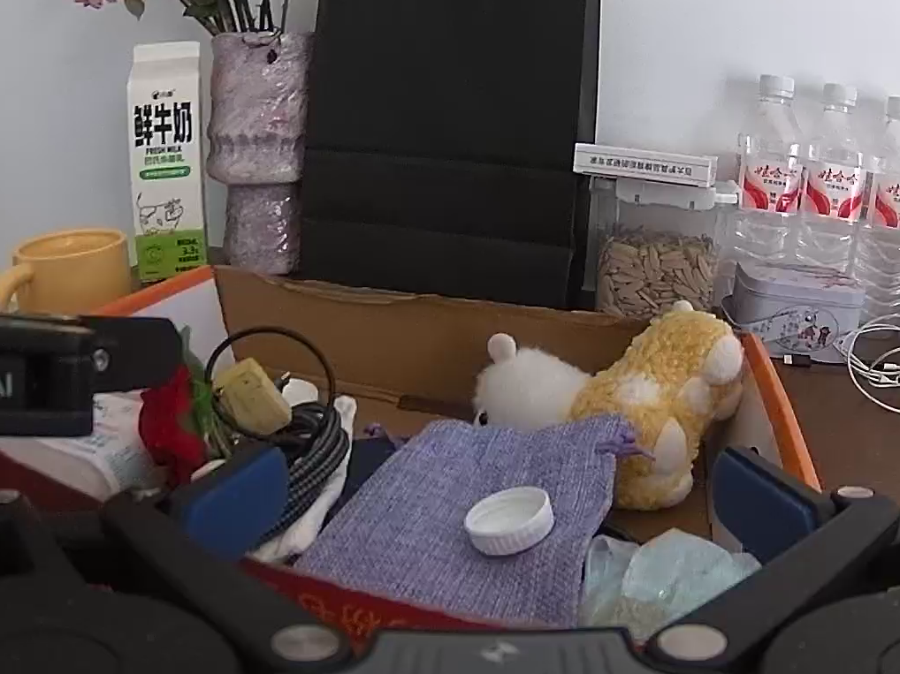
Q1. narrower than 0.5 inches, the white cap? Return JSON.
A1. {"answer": false}

